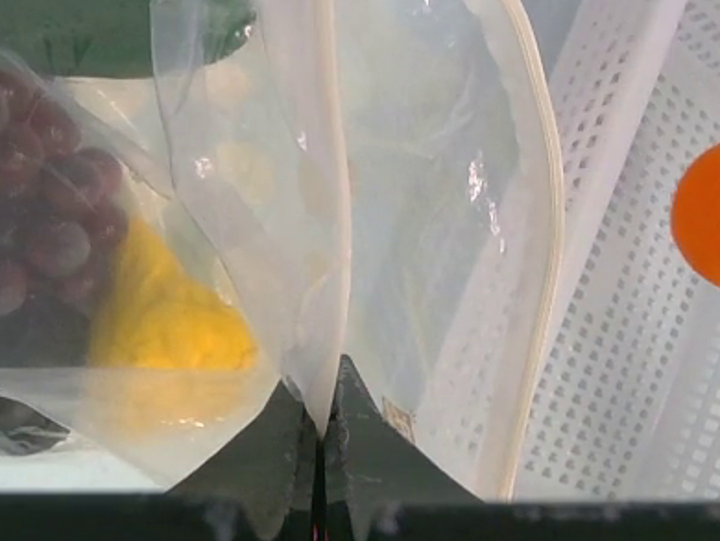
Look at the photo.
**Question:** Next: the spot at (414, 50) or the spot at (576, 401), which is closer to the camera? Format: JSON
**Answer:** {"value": "spot at (414, 50)"}

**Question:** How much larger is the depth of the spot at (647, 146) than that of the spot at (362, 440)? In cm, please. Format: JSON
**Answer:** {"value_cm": 34.5}

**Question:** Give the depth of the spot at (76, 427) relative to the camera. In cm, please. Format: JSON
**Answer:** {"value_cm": 26.5}

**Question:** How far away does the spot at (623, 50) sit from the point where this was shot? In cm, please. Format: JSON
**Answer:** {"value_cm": 32.8}

